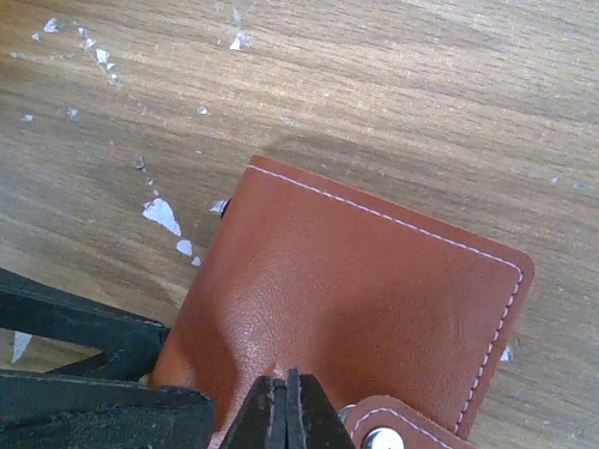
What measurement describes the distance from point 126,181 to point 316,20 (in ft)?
0.239

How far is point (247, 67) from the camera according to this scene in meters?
0.137

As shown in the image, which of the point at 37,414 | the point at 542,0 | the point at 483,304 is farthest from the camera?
the point at 542,0

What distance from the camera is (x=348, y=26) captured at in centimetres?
13.5

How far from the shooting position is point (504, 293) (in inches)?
4.23

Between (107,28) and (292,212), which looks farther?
(107,28)

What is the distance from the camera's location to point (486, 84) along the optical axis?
130 millimetres

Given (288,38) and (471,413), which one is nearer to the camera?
(471,413)

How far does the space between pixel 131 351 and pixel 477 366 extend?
0.089 metres

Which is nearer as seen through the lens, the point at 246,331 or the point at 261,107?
the point at 246,331

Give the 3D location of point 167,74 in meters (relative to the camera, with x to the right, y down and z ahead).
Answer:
(-0.040, -0.045, 0.140)

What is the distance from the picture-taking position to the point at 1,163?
14.4 centimetres

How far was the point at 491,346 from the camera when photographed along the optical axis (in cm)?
10.7

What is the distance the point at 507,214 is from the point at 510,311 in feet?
0.100

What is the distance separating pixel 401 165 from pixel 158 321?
8.3 cm

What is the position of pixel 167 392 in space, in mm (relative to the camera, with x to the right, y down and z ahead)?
(-29, 36, 99)

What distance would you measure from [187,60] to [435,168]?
7.8 centimetres

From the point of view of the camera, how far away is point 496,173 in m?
0.128

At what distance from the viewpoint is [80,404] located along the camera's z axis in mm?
80

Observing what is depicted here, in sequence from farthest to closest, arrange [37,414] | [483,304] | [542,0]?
[542,0] > [483,304] > [37,414]

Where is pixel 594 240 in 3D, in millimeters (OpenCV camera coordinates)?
(77, 4, 124)

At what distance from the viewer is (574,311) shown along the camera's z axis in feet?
0.406

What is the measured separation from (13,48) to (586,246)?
178 mm
